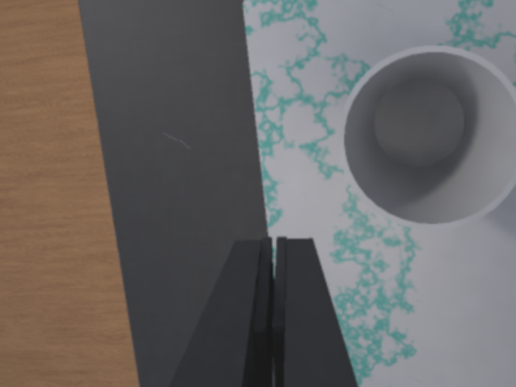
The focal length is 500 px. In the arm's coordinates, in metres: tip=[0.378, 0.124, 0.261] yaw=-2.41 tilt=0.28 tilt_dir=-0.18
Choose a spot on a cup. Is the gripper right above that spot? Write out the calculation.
Cup: pixel (433, 137)
Where the gripper would land: (348, 136)
Offset right in the picture ~ 0.053 m
Offset up in the picture ~ -0.001 m
Picture right, in the arm's axes = (cos(yaw), sin(yaw)) = (cos(-2.41), sin(-2.41)) = (-0.744, -0.668)
Picture up, in the arm's axes = (-sin(yaw), cos(yaw)) = (0.668, -0.744)
Move = offset right * picture right + offset up * picture up = 0.053 * (-0.744, -0.668) + (-0.001) * (0.668, -0.744) = (-0.040, -0.035) m
Target = tip + move = (0.378, 0.124) + (-0.040, -0.035) = (0.338, 0.089) m
Distance to move = sqrt((-0.040)**2 + (-0.035)**2) = 0.053 m
Lined up (within 0.02 m)? 0.053 >= 0.02, so no
